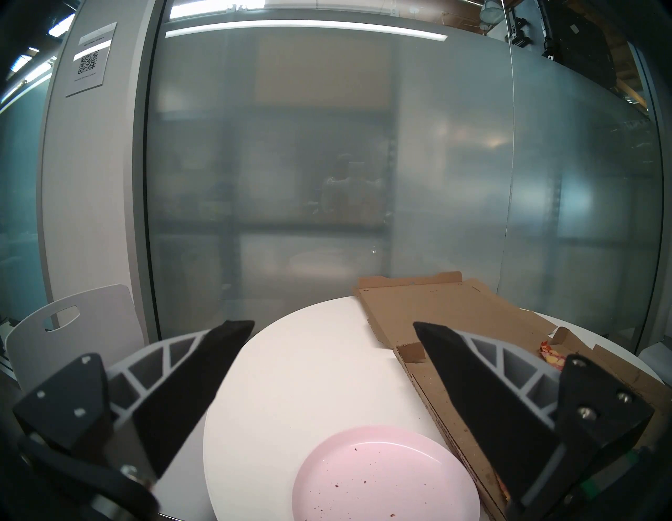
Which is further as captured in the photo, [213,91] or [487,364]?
[213,91]

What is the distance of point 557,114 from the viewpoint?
0.833 meters

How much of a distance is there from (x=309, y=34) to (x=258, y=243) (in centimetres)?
75.8

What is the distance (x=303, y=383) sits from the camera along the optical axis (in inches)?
16.07

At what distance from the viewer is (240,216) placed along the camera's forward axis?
89.9cm

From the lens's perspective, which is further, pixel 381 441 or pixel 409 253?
pixel 409 253

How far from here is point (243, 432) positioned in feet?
0.991

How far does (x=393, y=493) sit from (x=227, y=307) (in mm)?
884

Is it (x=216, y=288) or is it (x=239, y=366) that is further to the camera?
(x=216, y=288)

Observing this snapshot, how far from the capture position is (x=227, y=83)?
79.9 cm

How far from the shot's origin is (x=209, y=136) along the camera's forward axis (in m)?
0.835

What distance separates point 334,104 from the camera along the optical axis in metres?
0.830

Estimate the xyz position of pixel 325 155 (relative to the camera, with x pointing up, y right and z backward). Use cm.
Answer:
(36.0, -3.0, -86.5)

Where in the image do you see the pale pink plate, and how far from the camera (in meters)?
(381, 476), 0.246 meters

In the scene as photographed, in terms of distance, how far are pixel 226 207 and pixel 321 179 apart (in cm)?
35.2

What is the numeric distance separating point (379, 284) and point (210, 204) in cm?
67.3

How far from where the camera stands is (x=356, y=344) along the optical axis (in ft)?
1.756

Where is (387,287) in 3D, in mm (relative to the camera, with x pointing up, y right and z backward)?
(-99, 190, -905)
